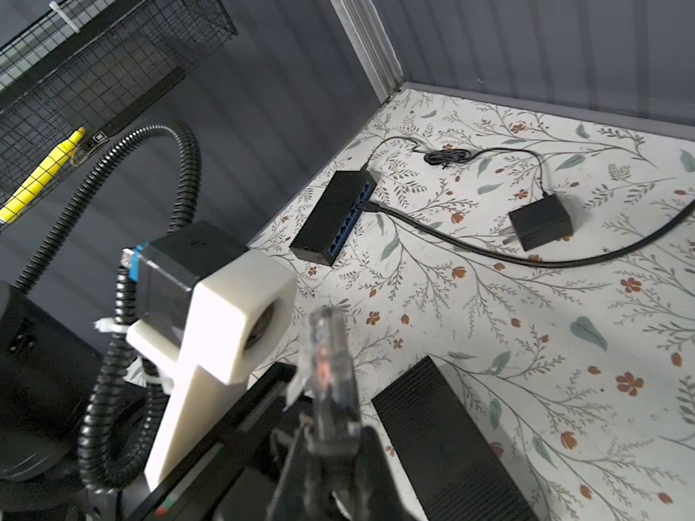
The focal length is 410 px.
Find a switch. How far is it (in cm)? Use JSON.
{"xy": [332, 217], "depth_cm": 56.8}
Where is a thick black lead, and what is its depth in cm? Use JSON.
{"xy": [599, 258], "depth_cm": 37.0}
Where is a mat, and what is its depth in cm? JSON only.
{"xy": [663, 332], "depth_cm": 31.5}
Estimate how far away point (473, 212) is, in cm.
48.2
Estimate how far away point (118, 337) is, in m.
0.14
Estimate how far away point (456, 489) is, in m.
0.30
